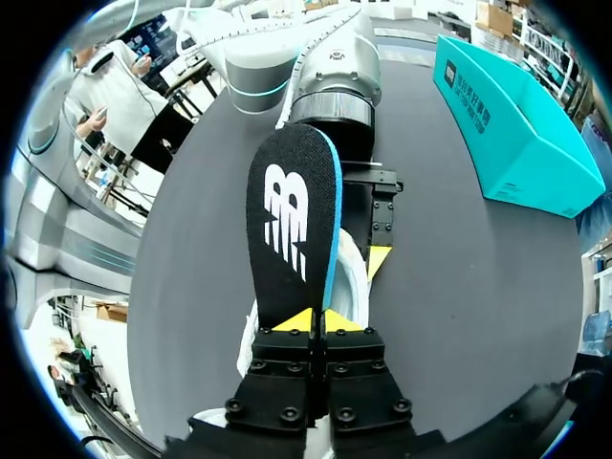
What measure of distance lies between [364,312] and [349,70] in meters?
0.219

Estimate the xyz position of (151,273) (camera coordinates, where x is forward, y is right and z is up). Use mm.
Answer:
(287, -329, -74)

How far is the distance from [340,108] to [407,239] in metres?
0.168

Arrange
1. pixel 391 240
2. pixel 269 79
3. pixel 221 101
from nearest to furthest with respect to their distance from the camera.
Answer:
1. pixel 391 240
2. pixel 269 79
3. pixel 221 101

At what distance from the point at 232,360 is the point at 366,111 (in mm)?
305

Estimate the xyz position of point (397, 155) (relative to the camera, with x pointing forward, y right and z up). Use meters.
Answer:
(0.267, 0.116, 0.119)

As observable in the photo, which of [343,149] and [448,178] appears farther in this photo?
[448,178]

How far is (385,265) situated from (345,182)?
0.342 ft

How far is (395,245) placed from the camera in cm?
22.4

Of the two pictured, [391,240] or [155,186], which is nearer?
[391,240]

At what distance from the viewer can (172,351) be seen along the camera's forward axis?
226 millimetres

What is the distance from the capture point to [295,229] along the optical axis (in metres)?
0.102

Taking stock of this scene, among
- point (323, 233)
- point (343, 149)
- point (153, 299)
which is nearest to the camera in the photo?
point (323, 233)

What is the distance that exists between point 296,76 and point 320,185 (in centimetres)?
17.9

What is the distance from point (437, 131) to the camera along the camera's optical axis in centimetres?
27.1

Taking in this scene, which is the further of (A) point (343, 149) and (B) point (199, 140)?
(B) point (199, 140)

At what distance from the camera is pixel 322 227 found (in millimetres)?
95

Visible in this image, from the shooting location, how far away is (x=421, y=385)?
15.9 cm

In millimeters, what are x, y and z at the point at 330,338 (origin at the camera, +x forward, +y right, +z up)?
(80, 5, -45)

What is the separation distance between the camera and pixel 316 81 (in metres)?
0.163

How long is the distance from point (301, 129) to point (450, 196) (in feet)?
0.761

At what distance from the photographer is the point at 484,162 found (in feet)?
0.671

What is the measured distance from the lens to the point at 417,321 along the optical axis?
0.620ft
